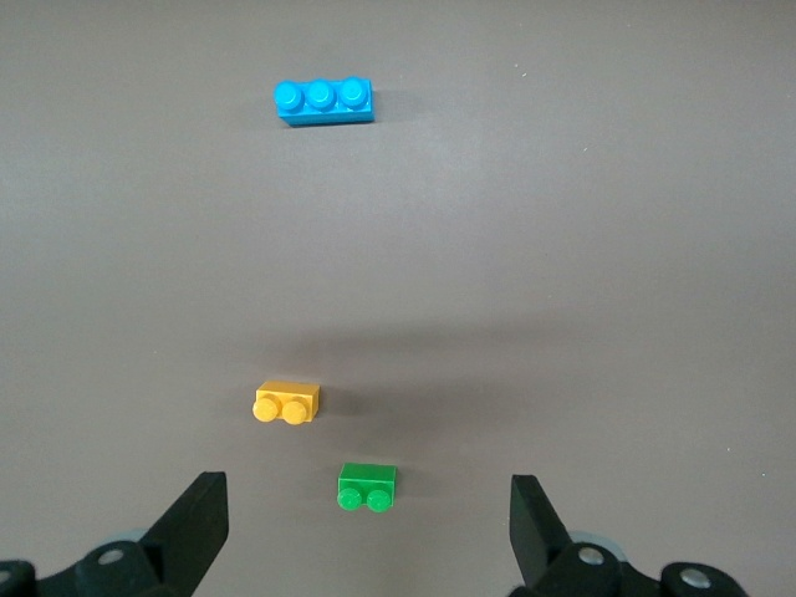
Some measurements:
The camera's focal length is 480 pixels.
Sliding the small green brick near (363, 484) over to the blue three-stud brick near (316, 102) would move it in the image in this vertical direction: up.
To come in line with the gripper, the blue three-stud brick near (316, 102) has to travel across the image to the right.
In this shot, the vertical image direction of the blue three-stud brick near (316, 102) with respect to the yellow block near (289, 401) is up.
